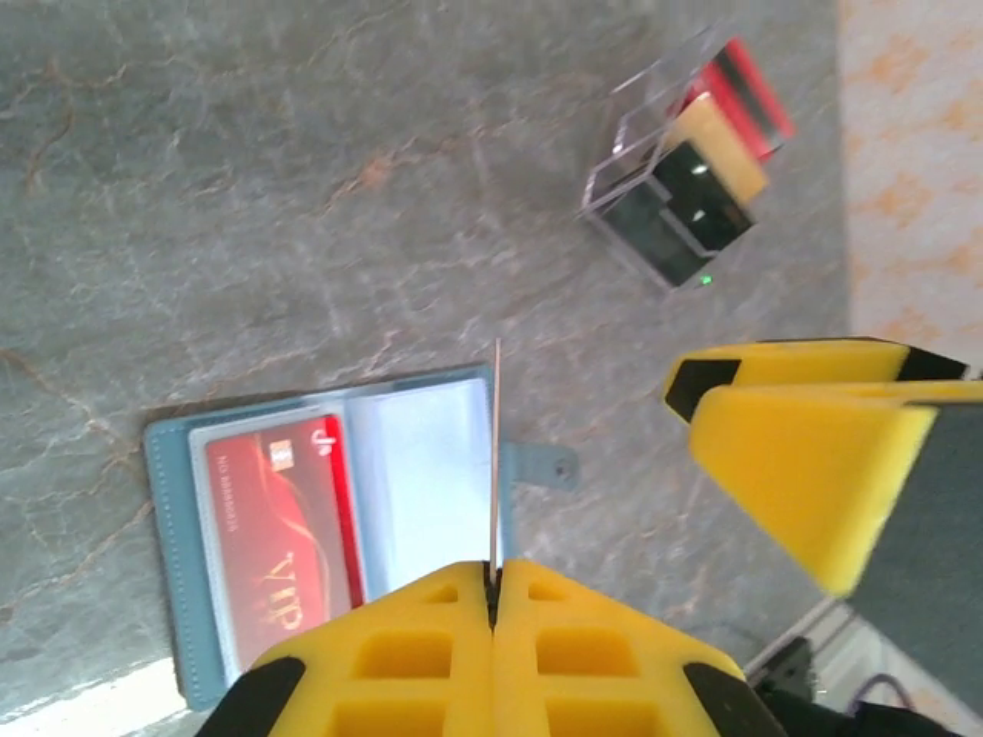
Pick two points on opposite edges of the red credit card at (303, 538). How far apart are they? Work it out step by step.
Actual size ≈ 5.1 cm
Opposite edges: (222, 549), (352, 533)
Apparent size = sqrt((352 - 222)^2 + (549 - 533)^2) = 131 px
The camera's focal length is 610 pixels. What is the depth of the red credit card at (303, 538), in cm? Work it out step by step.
Depth = focal length * actual size / apparent size = 610 * 5.1 / 131 = 23.7 cm
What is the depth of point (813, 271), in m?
0.568
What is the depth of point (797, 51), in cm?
54.9
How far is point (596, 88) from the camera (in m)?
0.362
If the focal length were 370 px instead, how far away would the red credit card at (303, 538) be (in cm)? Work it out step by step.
Depth = focal length * actual size / apparent size = 370 * 5.1 / 131 = 14.4 cm
